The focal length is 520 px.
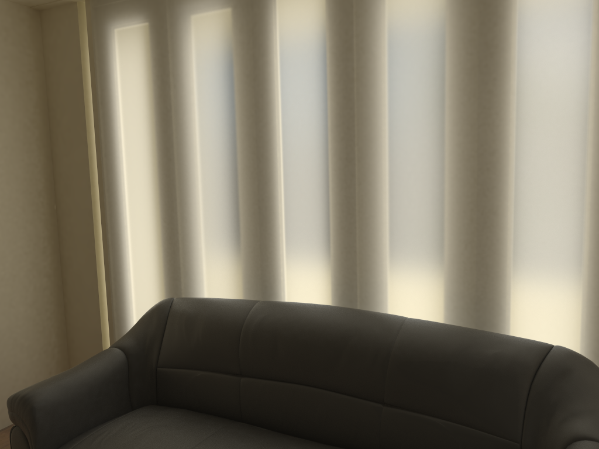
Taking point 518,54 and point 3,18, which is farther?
point 3,18

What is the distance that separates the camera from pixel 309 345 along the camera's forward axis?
2.20m

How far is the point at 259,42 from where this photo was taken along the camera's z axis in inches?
102

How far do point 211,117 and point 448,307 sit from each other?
1.55 meters

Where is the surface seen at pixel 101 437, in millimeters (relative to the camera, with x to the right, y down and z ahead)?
(-835, 897, 2188)

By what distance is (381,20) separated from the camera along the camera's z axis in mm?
2300

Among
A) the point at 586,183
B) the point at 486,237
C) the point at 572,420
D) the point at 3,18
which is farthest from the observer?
the point at 3,18

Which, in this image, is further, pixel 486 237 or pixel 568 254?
pixel 486 237

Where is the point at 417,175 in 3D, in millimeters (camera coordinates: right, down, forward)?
(527, -217, 2306)

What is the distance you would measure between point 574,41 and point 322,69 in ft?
3.46

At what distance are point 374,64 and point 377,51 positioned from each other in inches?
2.2

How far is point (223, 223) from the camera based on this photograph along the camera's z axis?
9.29 feet

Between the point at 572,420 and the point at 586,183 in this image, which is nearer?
the point at 572,420

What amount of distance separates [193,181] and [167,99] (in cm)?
49

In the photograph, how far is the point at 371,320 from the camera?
86.5 inches

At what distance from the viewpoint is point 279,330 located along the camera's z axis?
230 cm

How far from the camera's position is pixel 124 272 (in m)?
3.23

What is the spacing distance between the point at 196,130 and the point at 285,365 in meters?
1.37

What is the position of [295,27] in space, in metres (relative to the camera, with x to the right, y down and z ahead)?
(-0.02, -0.95, 2.50)

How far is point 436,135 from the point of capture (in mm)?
2246

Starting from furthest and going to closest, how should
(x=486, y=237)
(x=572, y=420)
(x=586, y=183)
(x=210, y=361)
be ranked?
1. (x=210, y=361)
2. (x=486, y=237)
3. (x=586, y=183)
4. (x=572, y=420)

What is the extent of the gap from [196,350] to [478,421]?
129 centimetres

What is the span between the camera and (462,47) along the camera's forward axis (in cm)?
216
